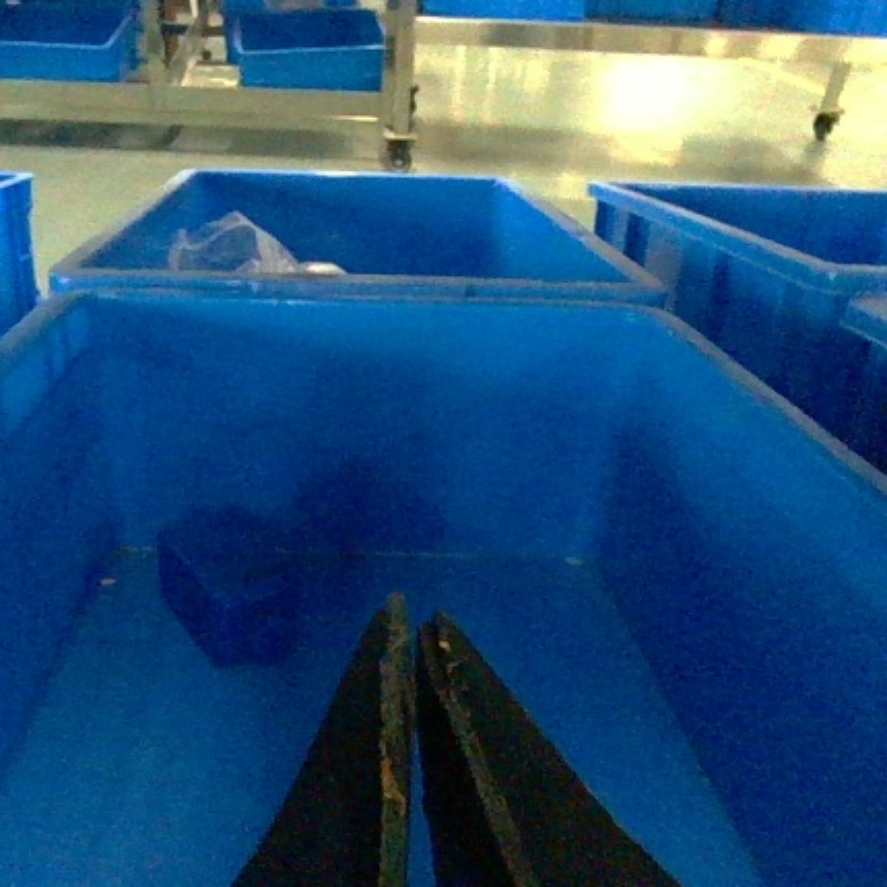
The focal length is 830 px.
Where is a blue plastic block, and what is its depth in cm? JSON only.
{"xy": [230, 582], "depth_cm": 39.9}
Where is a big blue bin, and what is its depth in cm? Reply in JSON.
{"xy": [762, 265], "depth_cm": 53.5}
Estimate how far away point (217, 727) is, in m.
0.377
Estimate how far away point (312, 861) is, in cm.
6.3
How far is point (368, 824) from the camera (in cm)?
6.5
